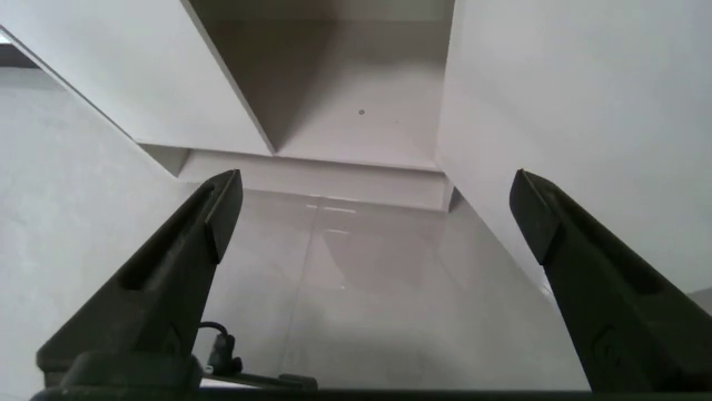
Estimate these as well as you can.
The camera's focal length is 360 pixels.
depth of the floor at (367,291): 23.9 inches
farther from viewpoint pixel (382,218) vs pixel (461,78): pixel (382,218)
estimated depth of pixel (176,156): 27.9 inches
